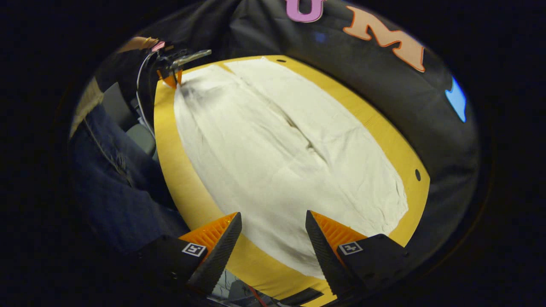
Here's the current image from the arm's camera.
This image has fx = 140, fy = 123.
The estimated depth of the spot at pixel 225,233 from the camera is 101 mm.
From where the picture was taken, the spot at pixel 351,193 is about 233 mm away.
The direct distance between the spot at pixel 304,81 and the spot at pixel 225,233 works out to 541 mm.
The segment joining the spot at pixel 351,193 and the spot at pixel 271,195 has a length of 160 mm.
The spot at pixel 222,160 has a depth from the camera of 236 mm.
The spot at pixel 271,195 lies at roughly 217 mm from the camera.
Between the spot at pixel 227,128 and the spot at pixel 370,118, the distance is 478 mm.
